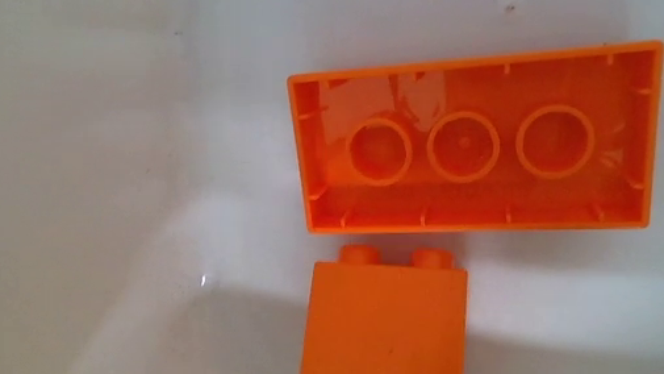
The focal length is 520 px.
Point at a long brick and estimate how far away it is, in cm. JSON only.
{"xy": [475, 142], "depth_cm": 9.7}
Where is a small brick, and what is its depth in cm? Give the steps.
Pixel: (384, 337)
Endpoints: (307, 321), (465, 338)
Size in pixels = √((465 - 307)² + (338 - 321)²) = 159 px
Physical size ≈ 3.1 cm
Depth = focal length × physical size / size in pixels = 520 × 3.1 / 159 = 10.1 cm
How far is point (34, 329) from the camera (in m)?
0.159
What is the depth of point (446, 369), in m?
0.097
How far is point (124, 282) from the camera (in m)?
0.144
